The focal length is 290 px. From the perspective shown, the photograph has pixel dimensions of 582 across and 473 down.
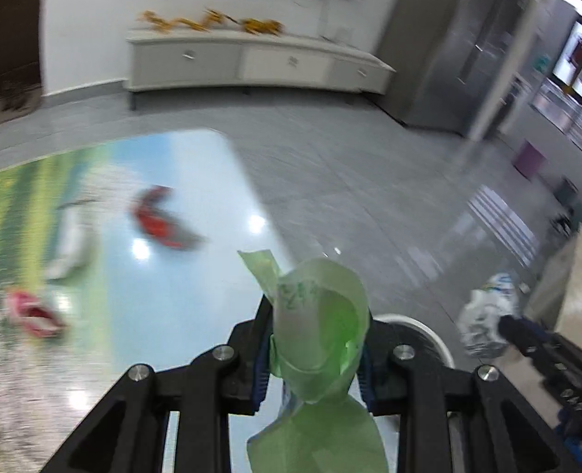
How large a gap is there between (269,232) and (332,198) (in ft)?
2.840

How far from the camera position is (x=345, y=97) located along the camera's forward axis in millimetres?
2050

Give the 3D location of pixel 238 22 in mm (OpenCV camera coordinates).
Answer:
(-345, -1269, 1328)

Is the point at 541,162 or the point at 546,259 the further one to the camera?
the point at 541,162

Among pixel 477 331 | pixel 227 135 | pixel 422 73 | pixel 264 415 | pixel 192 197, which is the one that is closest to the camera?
pixel 477 331

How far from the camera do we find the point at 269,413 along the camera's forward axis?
0.196m

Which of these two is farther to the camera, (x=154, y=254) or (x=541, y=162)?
(x=541, y=162)

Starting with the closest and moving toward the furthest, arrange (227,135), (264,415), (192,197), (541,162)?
(264,415)
(192,197)
(227,135)
(541,162)

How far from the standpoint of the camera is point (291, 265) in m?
0.296

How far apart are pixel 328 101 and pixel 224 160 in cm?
178.6

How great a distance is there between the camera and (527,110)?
2.557m

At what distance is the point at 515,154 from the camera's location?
2769 mm

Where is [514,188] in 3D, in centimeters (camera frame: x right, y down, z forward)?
(196.0, -40.5, 191.7)

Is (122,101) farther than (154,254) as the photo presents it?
Yes

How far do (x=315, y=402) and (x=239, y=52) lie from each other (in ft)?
5.397

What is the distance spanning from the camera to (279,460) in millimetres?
77

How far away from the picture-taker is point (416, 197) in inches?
52.19

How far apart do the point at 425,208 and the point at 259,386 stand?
1395 mm

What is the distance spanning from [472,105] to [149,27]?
2.682 metres

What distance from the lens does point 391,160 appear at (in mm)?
1509

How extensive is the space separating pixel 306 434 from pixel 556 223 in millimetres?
2865

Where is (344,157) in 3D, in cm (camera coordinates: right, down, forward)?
(27.2, -40.1, 139.4)

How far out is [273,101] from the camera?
1662 millimetres
